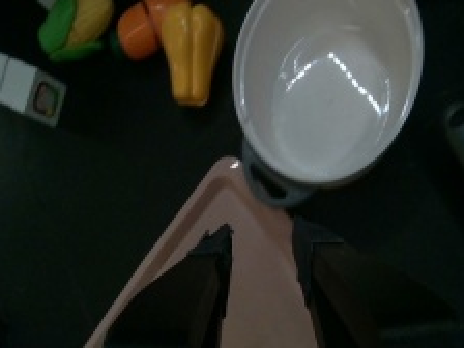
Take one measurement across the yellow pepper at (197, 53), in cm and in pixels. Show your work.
Real size ≈ 4.8 cm
Edges: (166, 53), (218, 53)
Apparent size = 218 - 166 = 52 px
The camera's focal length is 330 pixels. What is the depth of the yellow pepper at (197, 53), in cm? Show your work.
Distance from the camera = focal length * real size / apparent size = 330 * 4.8 / 52 = 30.5 cm
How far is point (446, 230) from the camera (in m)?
0.217
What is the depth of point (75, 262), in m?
0.349
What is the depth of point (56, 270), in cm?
35.9
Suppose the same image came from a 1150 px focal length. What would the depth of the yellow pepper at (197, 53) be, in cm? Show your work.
Distance from the camera = focal length * real size / apparent size = 1150 * 4.8 / 52 = 106.2 cm
